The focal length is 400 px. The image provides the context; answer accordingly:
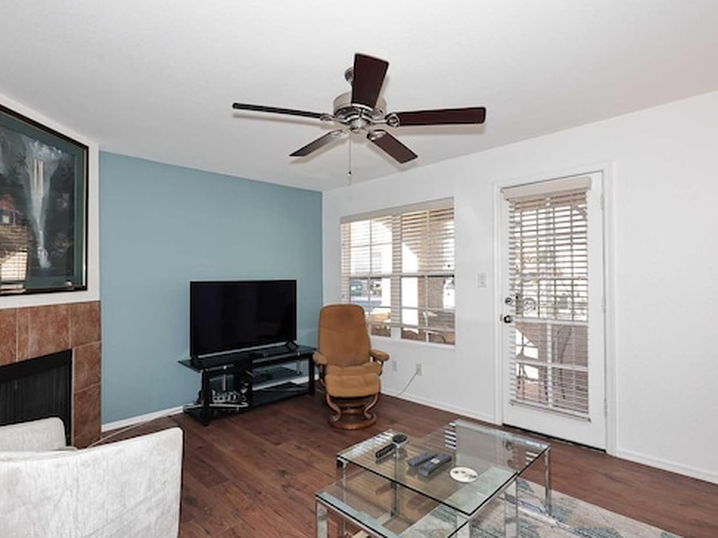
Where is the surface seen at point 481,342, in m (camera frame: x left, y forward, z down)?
(-1.11, 3.60, 0.67)

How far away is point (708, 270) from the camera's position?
8.23ft

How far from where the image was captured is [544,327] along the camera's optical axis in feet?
10.6

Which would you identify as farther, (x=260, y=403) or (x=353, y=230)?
(x=353, y=230)

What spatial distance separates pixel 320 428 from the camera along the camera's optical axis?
11.3ft

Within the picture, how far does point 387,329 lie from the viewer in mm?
4470

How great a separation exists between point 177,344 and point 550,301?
3.42 metres

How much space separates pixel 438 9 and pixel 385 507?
2141 mm

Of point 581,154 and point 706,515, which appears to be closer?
point 706,515

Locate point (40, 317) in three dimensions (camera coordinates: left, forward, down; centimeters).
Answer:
(213, 262, 32)

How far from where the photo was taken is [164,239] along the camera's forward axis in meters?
3.77

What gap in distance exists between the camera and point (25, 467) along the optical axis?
129cm

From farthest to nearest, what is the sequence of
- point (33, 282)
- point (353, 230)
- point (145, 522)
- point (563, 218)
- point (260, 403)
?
point (353, 230) → point (260, 403) → point (563, 218) → point (33, 282) → point (145, 522)

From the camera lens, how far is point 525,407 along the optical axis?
3328mm

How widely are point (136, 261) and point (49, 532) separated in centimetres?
264

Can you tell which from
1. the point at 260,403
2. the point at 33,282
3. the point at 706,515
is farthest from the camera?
the point at 260,403

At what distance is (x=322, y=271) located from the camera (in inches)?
204

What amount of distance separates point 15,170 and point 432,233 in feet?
10.9

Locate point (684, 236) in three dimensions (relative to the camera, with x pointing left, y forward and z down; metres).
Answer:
(-2.12, 2.59, -0.21)

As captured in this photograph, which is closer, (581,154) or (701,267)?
(701,267)

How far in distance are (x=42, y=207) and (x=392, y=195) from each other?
3059 mm

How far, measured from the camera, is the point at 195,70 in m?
2.11

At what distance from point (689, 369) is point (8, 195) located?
4.38 metres
